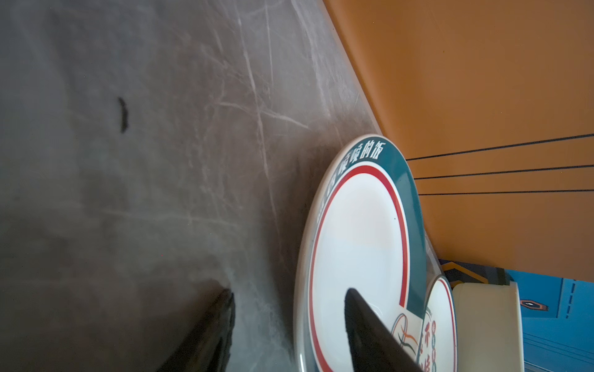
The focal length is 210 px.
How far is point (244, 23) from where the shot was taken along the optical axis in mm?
115

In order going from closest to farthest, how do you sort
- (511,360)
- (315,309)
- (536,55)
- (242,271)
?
(242,271) → (315,309) → (536,55) → (511,360)

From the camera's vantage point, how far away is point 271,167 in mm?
122

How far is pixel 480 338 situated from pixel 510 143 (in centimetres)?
28.5

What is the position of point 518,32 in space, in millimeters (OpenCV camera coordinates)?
(175, -106, 158)

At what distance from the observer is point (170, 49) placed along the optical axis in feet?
0.29

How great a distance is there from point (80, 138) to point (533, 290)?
62.3 centimetres

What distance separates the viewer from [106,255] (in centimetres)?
7.1

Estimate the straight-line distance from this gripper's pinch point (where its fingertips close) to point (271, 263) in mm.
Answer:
27

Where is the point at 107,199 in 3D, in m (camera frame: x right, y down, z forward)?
(-0.063, 0.005, 0.072)

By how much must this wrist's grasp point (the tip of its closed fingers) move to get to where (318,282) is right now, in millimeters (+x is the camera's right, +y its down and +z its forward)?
(20, 10, 40)

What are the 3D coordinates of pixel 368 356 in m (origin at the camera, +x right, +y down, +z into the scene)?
(0.028, 0.058, 0.075)

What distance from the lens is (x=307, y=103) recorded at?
0.15m

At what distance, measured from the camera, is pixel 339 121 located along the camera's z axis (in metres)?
0.18

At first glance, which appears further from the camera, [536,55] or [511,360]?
[511,360]

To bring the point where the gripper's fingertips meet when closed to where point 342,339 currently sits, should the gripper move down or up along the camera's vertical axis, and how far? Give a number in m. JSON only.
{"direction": "down", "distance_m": 0.056}

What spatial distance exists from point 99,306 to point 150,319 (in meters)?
0.02

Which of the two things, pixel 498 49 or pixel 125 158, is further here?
pixel 498 49

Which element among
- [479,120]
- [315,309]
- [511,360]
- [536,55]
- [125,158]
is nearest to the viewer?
[125,158]

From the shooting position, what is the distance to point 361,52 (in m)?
0.21

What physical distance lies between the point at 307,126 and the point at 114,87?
0.344 feet

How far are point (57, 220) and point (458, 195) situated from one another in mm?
390

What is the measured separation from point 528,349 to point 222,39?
95.3 centimetres

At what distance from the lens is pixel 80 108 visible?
69mm

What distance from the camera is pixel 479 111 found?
0.21 meters

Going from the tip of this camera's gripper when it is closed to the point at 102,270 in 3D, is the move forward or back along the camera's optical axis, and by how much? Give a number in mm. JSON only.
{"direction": "back", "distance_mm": 23}

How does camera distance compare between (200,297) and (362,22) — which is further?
(362,22)
